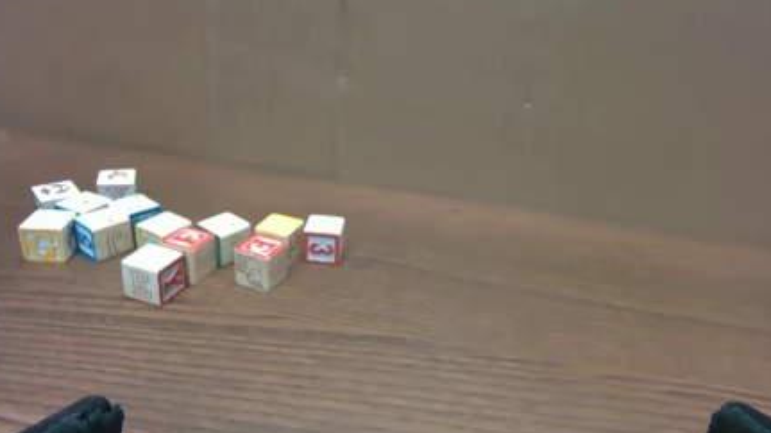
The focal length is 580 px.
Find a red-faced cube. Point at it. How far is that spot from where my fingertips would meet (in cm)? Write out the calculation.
Where the fingertips would meet: pixel (427, 430), depth ≈ 9.5 cm
Red-faced cube: pixel (194, 240), depth ≈ 43.2 cm
Ahead = object depth - fingertip depth = 43.2 - 9.5 = 33.7 cm
Right of the fingertips ≈ -17.5 cm
Down from the fingertips ≈ -1.8 cm
Total distance = sqrt(ahead^2 + right^2 + down^2) = sqrt(33.7^2 + (-17.5)^2 + (-1.8)^2) = 38.0 cm
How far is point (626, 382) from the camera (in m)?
0.39
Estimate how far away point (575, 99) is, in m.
0.57
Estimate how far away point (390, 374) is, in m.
0.37
